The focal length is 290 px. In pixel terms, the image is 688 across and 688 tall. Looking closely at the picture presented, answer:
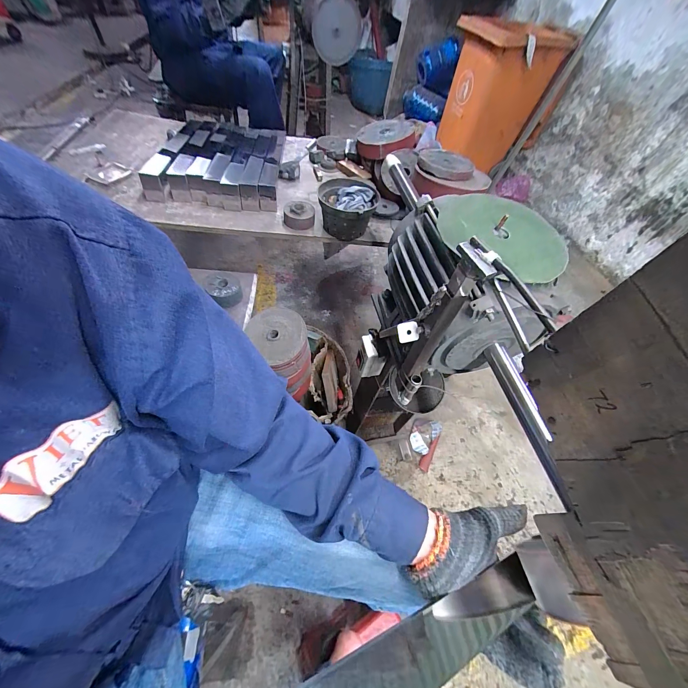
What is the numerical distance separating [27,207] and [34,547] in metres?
0.203

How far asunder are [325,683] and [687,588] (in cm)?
24.7

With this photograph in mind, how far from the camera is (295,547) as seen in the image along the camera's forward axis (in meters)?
0.361

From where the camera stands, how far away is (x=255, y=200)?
0.898 m

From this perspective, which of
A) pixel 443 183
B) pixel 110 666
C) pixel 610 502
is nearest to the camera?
pixel 610 502

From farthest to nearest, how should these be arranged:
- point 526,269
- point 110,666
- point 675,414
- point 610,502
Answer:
point 526,269 > point 110,666 > point 610,502 > point 675,414

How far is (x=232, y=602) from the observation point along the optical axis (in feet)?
2.932

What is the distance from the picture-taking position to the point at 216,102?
147.1 centimetres

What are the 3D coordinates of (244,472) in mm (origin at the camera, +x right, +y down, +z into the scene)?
(-111, 143, 326)

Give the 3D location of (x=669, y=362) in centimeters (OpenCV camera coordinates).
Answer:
(19.7, 1.1, 17.7)

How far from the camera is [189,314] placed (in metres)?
0.216

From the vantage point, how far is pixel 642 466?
7.58 inches

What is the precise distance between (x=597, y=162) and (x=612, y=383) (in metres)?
2.752

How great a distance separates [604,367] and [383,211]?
2.897ft

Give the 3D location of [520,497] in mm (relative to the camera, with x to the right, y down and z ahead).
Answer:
(712, 615, 1178)

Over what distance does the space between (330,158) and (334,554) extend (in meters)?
1.267

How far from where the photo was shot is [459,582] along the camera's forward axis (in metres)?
0.306

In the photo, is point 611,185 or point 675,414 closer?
point 675,414

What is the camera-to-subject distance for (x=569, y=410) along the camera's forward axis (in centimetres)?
24.0

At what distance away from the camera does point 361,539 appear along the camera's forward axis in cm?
32.6

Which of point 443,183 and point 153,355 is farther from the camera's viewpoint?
point 443,183

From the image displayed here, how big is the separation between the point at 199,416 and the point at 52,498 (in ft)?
0.319

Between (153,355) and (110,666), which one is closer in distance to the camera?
(153,355)
